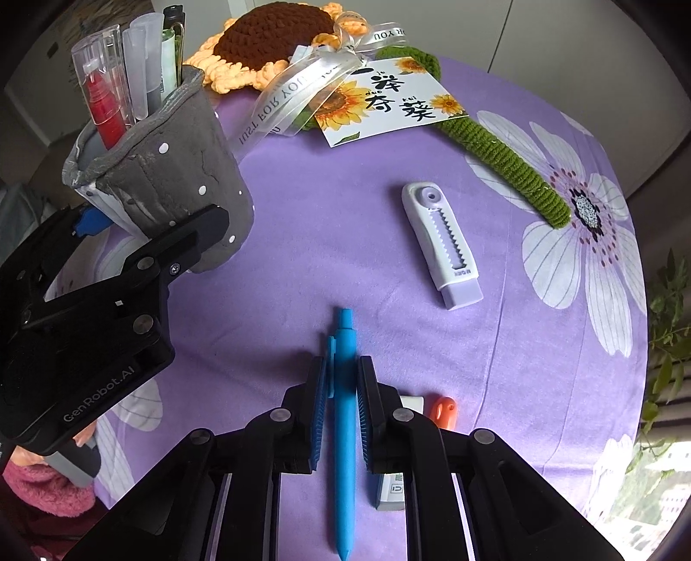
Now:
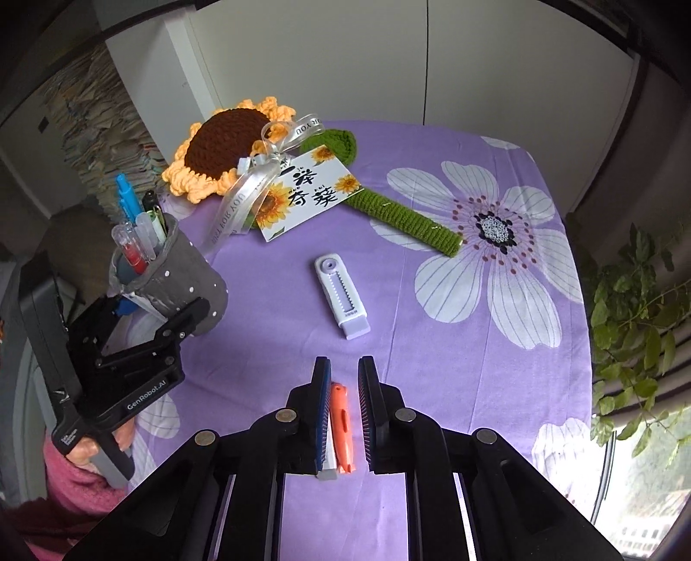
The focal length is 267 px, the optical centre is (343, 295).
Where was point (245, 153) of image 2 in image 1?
[303, 43]
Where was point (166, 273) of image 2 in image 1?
[163, 147]
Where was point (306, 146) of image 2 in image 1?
[386, 54]
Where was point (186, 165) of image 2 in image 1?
[215, 54]
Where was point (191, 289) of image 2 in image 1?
[202, 190]
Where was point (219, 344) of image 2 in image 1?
[234, 292]
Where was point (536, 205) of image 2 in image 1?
[614, 200]
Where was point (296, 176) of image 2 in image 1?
[375, 79]
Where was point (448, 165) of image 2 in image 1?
[536, 127]
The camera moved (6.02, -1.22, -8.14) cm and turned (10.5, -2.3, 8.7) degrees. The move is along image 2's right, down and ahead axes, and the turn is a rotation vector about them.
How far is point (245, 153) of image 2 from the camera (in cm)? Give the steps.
In image 1: (303, 43)
Lens distortion: too large to triangulate
Depth by eye ≈ 28.6 cm
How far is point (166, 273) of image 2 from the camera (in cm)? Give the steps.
In image 1: (163, 147)
Lens distortion: too large to triangulate
Depth by eye ≈ 15.7 cm
